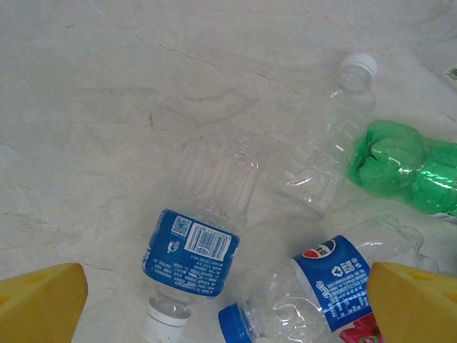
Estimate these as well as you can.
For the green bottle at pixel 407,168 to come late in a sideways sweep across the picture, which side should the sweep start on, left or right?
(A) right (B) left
(B)
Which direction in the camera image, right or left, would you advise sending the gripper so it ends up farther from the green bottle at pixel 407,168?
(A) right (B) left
(B)
